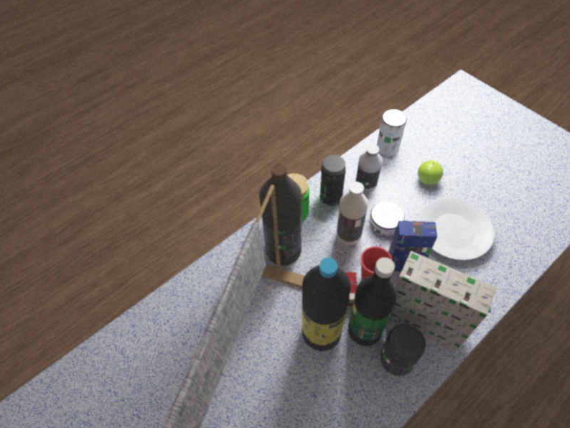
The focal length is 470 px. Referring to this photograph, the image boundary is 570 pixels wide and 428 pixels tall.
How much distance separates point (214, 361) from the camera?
2.350ft

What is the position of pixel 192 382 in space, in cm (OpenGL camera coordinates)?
(-12.8, -23.1, -63.9)

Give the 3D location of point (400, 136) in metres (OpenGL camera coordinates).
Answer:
(0.312, 0.208, -1.253)

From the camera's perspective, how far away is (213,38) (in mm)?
2769

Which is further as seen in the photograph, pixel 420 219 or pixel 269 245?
pixel 420 219

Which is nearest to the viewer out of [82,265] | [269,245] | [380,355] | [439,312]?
[439,312]

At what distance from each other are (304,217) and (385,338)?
0.356 m

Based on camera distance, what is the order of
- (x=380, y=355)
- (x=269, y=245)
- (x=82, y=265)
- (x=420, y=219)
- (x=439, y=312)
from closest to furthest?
1. (x=439, y=312)
2. (x=380, y=355)
3. (x=269, y=245)
4. (x=420, y=219)
5. (x=82, y=265)

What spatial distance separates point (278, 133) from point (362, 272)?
4.553 ft

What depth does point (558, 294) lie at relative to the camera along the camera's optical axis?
1.799 metres

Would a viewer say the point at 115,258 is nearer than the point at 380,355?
No

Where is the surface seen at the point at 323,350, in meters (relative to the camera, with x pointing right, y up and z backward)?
(0.083, -0.296, -1.006)

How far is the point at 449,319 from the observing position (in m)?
0.905

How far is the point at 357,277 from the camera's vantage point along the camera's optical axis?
1104 millimetres

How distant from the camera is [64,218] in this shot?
2.062 m

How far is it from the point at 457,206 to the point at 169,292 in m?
0.750

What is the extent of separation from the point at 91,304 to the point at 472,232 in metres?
1.430

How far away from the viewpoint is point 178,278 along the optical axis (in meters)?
1.116

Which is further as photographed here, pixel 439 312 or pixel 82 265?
pixel 82 265

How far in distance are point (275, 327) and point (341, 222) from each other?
28.6cm

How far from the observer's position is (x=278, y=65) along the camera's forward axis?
2612 mm

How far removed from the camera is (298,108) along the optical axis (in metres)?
2.416

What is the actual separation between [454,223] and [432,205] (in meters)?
0.070
